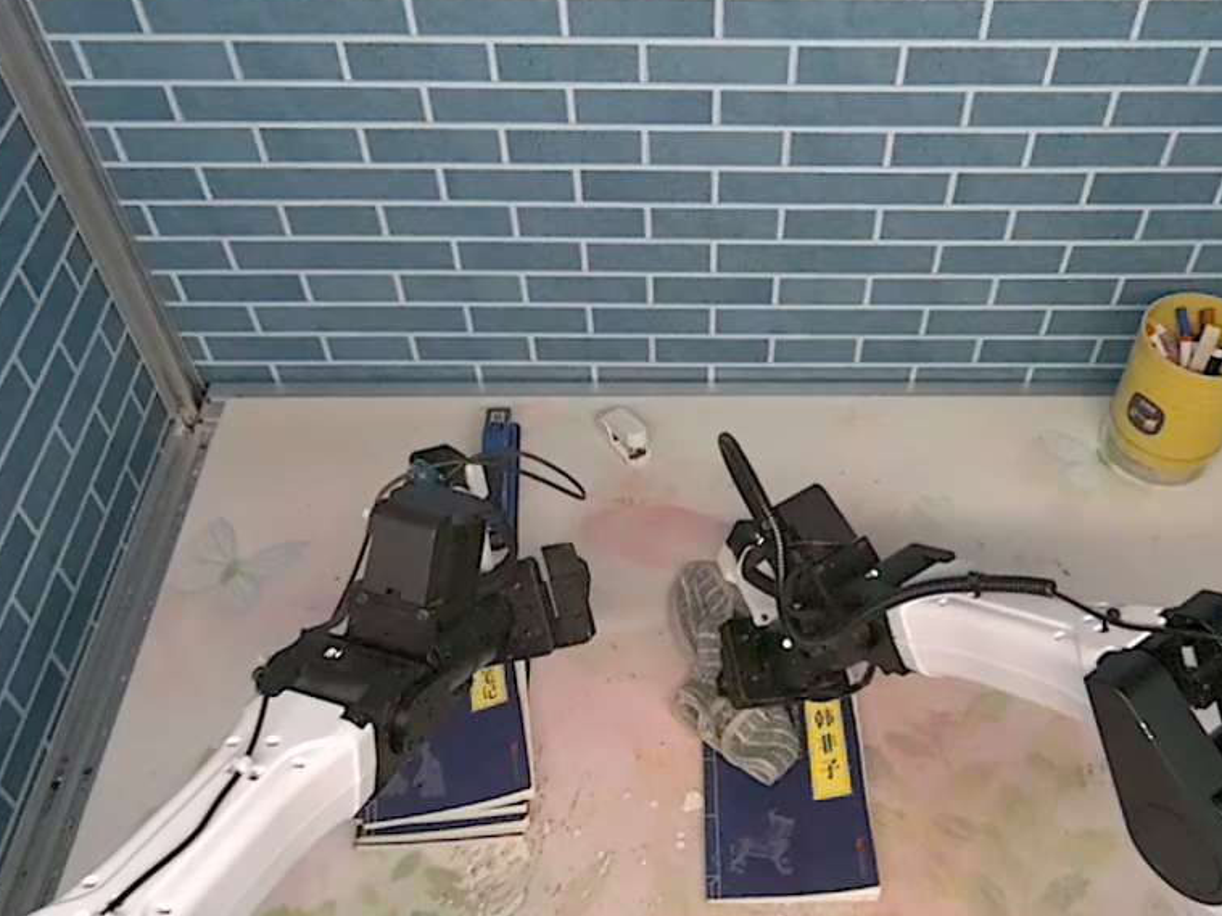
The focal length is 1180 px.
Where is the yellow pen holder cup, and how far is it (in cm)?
(1184, 403), 108.7 cm
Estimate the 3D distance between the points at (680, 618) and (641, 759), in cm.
12.8
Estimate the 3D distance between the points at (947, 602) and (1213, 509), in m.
0.572
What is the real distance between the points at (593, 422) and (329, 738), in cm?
66.3
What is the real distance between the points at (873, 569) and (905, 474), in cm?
41.2
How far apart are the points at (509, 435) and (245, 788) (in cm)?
67.6
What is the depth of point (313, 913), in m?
0.888
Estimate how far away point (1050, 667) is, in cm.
61.6
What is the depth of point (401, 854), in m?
0.910
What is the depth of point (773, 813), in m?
0.930
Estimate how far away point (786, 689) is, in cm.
89.6
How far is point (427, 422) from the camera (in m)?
1.212
